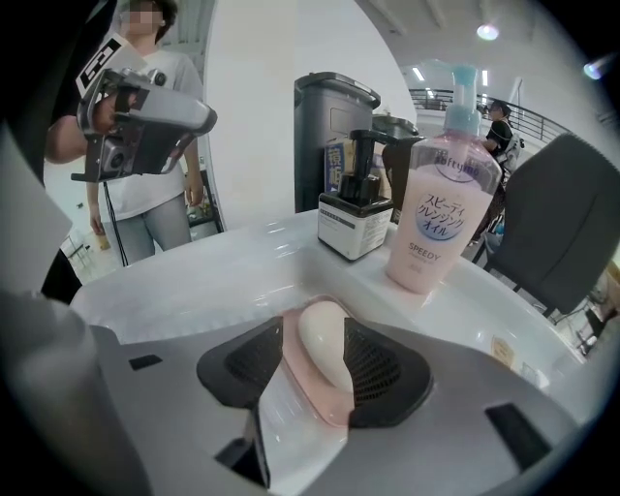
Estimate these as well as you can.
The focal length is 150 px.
real distance the surface at (328, 259) to the black-and-white dispenser at (356, 221): 6 centimeters.
nearer of the surface at (396, 271) and the pink pump bottle: The pink pump bottle.
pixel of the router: Not in frame.
